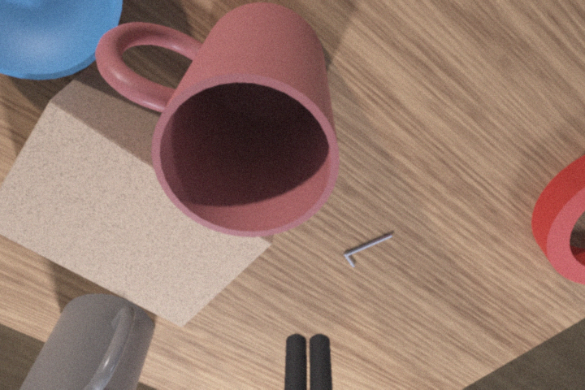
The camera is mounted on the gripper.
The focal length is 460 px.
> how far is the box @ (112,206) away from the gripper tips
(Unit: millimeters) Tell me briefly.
174mm in a straight line.
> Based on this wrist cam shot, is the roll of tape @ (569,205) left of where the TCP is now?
No
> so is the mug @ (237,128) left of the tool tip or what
Yes
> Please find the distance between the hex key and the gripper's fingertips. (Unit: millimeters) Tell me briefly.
roughly 218mm
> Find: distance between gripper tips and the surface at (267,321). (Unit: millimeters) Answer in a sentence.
The surface at (267,321) is 271mm away.
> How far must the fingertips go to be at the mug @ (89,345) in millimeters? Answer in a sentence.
Distance is 263mm.
